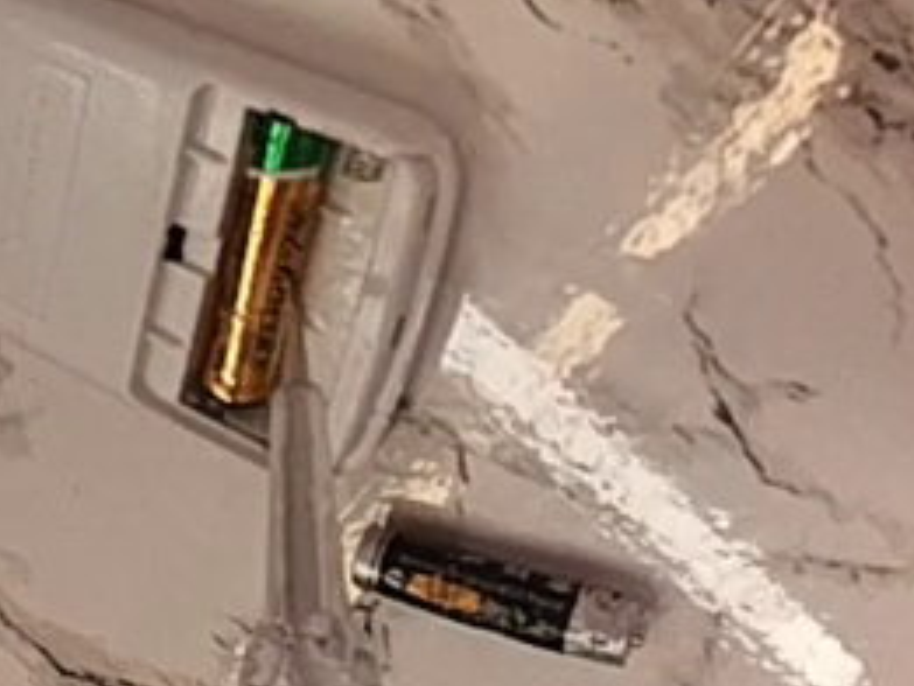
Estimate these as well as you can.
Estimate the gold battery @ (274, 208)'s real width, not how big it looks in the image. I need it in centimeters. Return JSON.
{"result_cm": 1.1}
